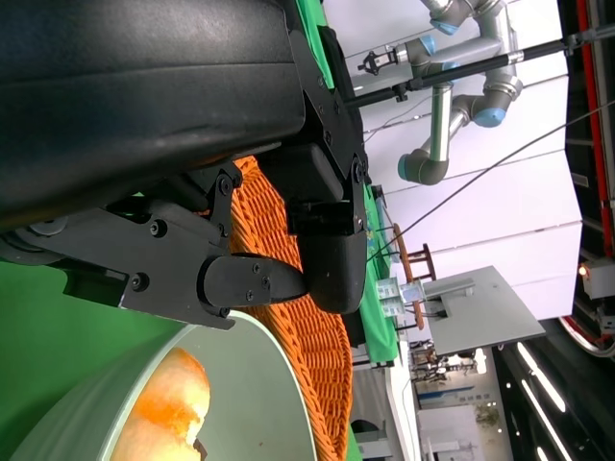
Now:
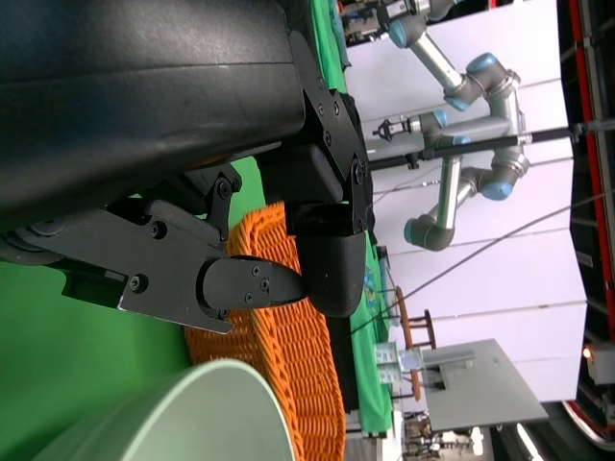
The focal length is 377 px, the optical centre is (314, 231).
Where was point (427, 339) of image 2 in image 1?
[427, 272]
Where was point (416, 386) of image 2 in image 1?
[419, 316]
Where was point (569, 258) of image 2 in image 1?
[564, 180]
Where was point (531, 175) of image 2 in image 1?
[525, 97]
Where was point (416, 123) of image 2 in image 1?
[403, 52]
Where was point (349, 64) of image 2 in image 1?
out of view
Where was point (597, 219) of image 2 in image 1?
[593, 137]
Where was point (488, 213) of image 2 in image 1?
[482, 141]
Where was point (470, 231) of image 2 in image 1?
[464, 162]
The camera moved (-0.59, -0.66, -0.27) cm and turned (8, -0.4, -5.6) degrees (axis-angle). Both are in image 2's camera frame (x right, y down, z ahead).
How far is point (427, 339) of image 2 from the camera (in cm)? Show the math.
Match in image 1: (427, 272)
Lens distortion: small
Without the rotation = (427, 272) rotated by (-8, 0.4, 5.6) degrees = (426, 338)
Parallax in x = 426 − 427 = -1 px, too small to triangulate
Estimated depth ≈ 127.0 cm
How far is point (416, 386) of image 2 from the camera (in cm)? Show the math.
Match in image 1: (419, 316)
Lens distortion: small
Without the rotation = (419, 316) rotated by (-8, 0.4, 5.6) degrees = (415, 384)
Parallax in y = 384 − 386 = -2 px, too small to triangulate
Estimated depth ≈ 109.3 cm
